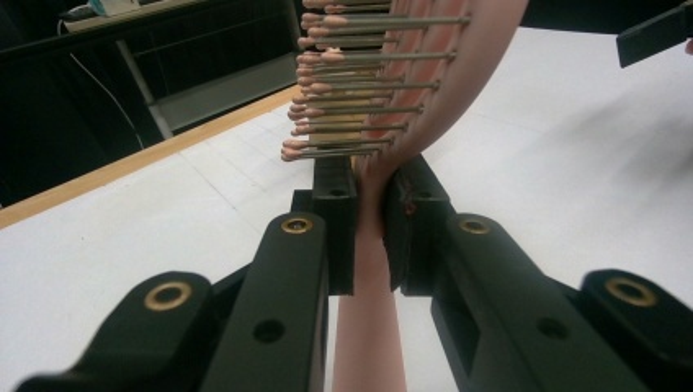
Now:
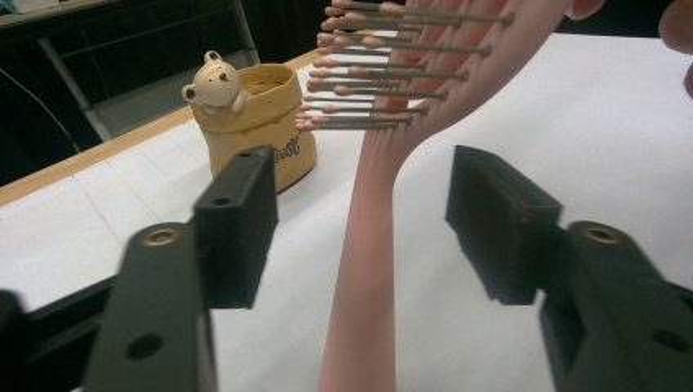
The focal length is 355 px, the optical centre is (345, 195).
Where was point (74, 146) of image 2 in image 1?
[137, 137]
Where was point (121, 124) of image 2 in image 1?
[179, 120]
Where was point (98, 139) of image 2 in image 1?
[159, 132]
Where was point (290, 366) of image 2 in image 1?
[404, 305]
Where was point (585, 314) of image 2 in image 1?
on the gripper
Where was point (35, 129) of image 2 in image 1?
[106, 122]
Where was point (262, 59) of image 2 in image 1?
hidden
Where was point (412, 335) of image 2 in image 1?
hidden
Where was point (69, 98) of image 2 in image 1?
[136, 94]
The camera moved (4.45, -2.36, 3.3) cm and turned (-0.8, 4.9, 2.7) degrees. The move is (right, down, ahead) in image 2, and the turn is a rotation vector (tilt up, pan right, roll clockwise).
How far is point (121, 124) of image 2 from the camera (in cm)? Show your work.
Same point in image 1: (179, 120)
Lens distortion: small
Without the rotation = (179, 120) rotated by (0.8, -4.9, -2.7) degrees = (136, 120)
Parallax in x = 136 - 121 = 15 px
Pixels from centre = 136 - 345 = -209 px
Depth = (focal length * move right - pixels from centre * move ahead) / parallax = (355 * 4.45 - (-209) * 3.3) / 15 = (1579.75 - (-689.7)) / 15 = 2269.45 / 15 = 151.3 cm
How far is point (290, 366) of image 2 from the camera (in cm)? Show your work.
Same point in image 1: (404, 305)
Lens distortion: small
Without the rotation = (404, 305) rotated by (0.8, -4.9, -2.7) degrees = (378, 296)
Parallax in x = 378 - 290 = 88 px
Pixels from centre = 378 - 345 = 33 px
Depth = (focal length * move right - pixels from centre * move ahead) / parallax = (355 * 4.45 - 33 * 3.3) / 88 = (1579.75 - 108.9) / 88 = 1470.85 / 88 = 16.7 cm
